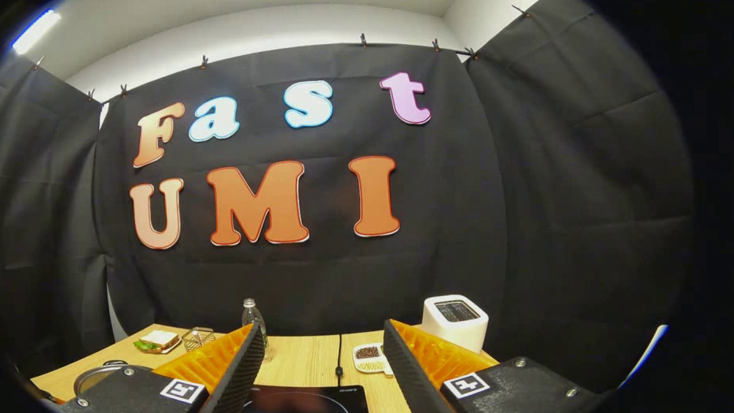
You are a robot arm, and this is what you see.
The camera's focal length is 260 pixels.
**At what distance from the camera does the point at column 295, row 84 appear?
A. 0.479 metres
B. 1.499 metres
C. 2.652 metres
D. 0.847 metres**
D. 0.847 metres

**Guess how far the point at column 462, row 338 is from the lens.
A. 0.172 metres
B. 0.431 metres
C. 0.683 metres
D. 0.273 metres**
B. 0.431 metres

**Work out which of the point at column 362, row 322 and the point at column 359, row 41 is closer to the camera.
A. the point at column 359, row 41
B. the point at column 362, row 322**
B. the point at column 362, row 322

